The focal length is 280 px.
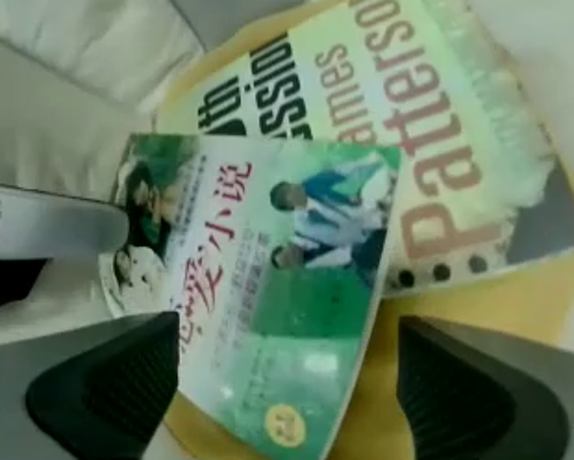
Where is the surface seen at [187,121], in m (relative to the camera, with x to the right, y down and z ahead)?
(-0.076, -0.081, 0.194)

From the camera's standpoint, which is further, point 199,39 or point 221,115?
point 199,39

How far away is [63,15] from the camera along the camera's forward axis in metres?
0.176

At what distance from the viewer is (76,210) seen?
10.2 centimetres

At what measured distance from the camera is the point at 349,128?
0.138 metres

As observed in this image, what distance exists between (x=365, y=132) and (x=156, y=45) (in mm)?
254

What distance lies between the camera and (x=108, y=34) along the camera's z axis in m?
0.207

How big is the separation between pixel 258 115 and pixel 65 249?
12.8cm

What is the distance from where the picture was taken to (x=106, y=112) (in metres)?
0.252

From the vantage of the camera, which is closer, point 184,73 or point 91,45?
point 91,45

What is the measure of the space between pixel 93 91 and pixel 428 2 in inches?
12.51

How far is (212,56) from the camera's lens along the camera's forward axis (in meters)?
0.261

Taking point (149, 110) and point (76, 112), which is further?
point (149, 110)

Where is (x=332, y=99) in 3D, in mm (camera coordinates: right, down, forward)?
(26, -72, 142)

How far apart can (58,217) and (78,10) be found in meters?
0.244

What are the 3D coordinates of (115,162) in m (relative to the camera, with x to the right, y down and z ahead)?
(-0.181, -0.067, 0.260)

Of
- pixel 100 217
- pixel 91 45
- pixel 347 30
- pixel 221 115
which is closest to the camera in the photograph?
pixel 100 217

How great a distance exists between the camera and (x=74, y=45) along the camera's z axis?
0.651ft

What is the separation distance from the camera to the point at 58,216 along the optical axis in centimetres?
9.7

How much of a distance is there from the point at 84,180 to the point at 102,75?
0.113m

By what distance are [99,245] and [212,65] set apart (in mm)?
227

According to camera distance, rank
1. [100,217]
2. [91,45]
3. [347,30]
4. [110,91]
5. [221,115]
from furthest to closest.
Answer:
[110,91] > [91,45] > [221,115] > [347,30] > [100,217]

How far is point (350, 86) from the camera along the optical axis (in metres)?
0.137
